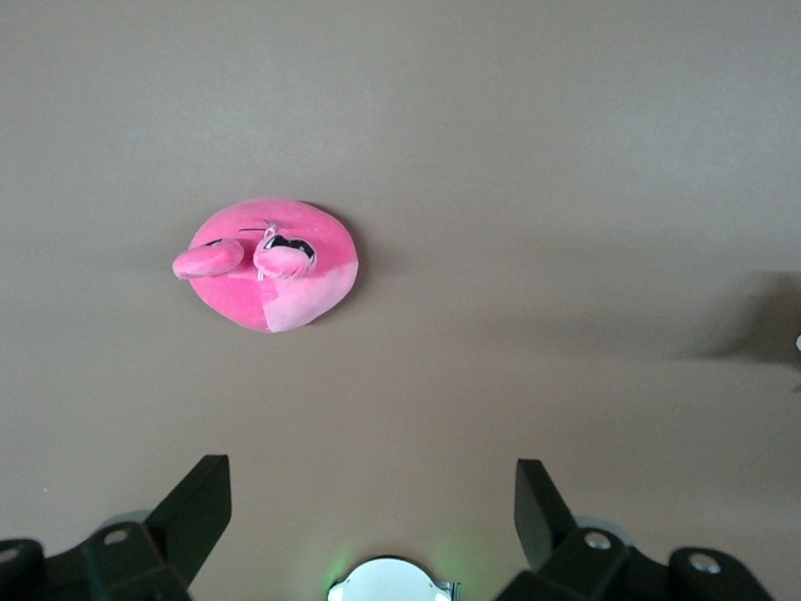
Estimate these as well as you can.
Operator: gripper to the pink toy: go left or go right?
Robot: left
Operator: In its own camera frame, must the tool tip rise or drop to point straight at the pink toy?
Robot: up
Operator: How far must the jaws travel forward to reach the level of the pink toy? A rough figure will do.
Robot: 27 centimeters
